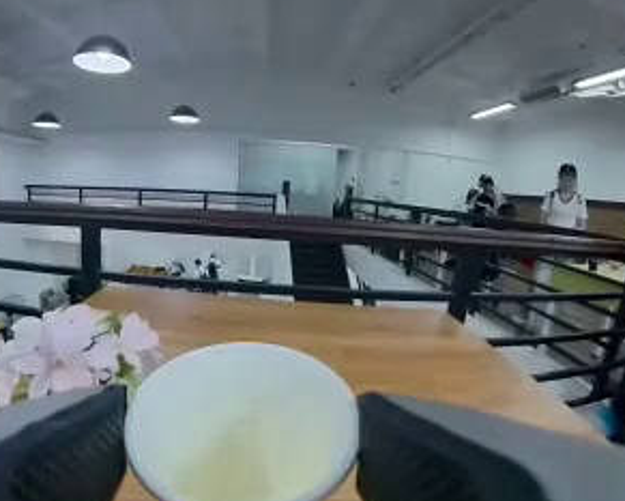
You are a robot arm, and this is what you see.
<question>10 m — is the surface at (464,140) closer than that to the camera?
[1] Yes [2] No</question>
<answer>1</answer>
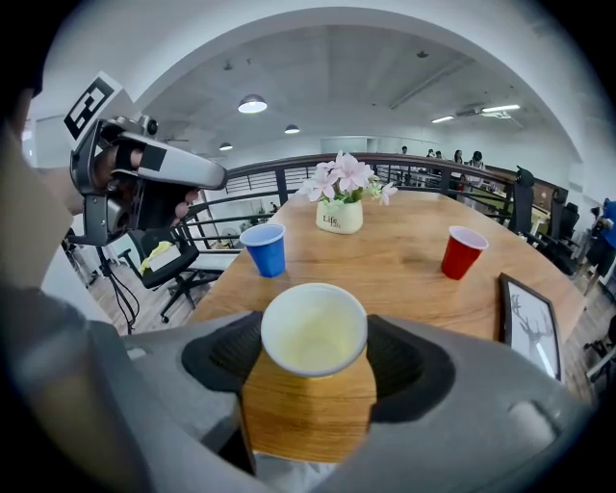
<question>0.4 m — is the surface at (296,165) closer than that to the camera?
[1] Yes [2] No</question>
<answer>2</answer>
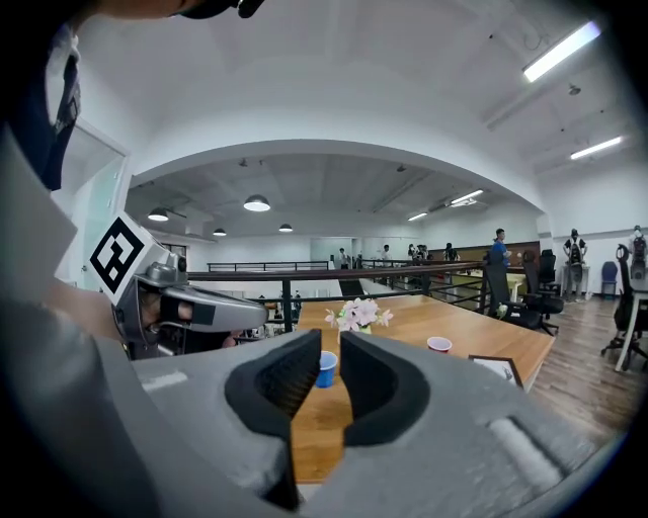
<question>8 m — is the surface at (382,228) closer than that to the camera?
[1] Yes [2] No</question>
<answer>1</answer>
